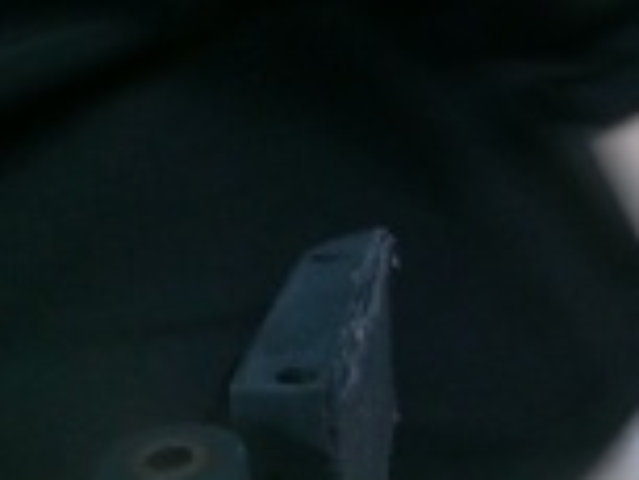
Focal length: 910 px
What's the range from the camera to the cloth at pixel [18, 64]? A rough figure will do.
It's about 22 cm away.
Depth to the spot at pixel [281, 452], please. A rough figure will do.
7 cm from the camera.
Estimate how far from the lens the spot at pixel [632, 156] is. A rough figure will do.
The depth is 18 cm.
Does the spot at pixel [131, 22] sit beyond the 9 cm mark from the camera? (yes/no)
yes
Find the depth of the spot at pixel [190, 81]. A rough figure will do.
Estimated at 22 cm.
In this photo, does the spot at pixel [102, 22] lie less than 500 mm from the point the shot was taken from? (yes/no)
yes
